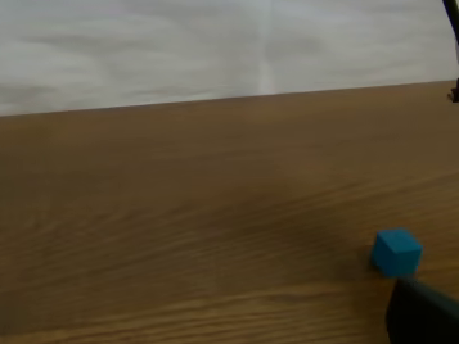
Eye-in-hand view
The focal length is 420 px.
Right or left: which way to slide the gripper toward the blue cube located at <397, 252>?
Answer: right
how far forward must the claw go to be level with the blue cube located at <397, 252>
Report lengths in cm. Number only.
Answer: 19.5
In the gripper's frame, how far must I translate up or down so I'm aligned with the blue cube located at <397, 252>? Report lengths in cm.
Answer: 14.4 down
